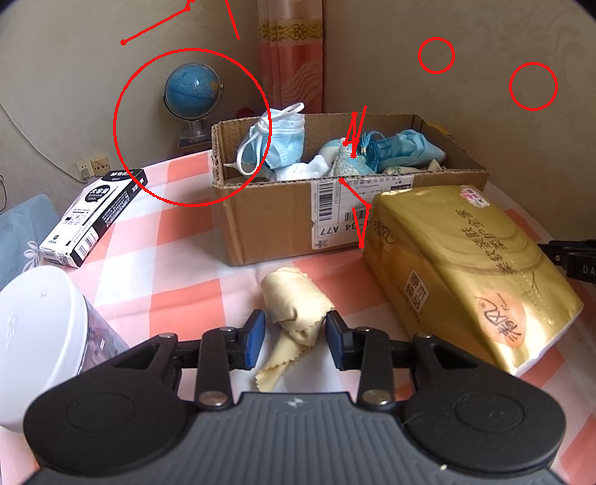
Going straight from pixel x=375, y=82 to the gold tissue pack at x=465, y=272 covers 548 mm.
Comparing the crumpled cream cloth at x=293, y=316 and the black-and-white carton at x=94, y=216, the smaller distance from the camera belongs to the crumpled cream cloth.
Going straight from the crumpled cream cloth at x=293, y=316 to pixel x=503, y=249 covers 126 mm.
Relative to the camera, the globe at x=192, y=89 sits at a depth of 774 mm.
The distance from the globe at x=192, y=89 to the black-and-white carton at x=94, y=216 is 752 mm.
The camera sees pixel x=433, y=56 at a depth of 329 mm.
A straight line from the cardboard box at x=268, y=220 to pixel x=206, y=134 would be 924 mm long.
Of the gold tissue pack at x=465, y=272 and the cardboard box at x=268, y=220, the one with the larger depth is the cardboard box.
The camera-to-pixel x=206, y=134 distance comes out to 940 mm.
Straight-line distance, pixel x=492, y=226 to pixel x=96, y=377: 205 mm.
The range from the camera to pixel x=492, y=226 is 142 mm.
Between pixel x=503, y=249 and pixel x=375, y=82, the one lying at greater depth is pixel x=375, y=82.
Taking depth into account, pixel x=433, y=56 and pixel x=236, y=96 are 893 mm apart.
